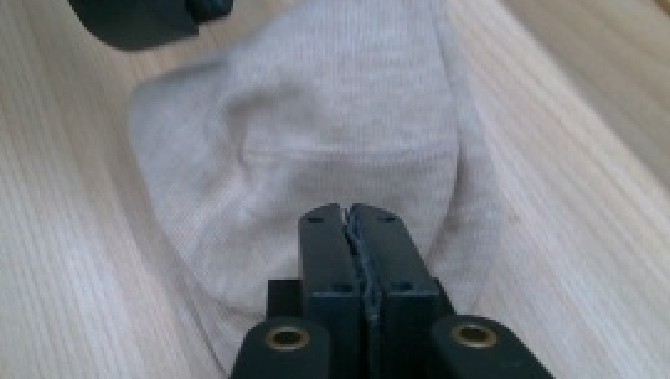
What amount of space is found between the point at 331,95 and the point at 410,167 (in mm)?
20

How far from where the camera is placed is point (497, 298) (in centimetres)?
14.0

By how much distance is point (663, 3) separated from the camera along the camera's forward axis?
0.179 meters

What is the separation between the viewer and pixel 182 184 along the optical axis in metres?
0.112

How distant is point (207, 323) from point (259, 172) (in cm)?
5.1

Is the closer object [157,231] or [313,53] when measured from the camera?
[313,53]

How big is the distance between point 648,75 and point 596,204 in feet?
0.159

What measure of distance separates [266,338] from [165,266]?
9.0 cm

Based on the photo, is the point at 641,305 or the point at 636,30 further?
the point at 636,30

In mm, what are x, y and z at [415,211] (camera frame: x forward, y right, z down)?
(102, 15, 4)

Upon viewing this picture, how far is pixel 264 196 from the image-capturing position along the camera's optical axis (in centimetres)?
10.4

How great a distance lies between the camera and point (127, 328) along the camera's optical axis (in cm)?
13.5

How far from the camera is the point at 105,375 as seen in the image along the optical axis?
0.130m

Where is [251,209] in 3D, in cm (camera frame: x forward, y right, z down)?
(10.5, -1.6, 0.4)

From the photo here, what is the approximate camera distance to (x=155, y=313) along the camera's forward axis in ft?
0.449

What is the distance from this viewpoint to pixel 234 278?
107 mm

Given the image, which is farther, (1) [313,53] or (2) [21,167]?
(2) [21,167]

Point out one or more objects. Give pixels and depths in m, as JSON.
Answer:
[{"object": "cloth", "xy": [333, 100], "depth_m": 0.101}]
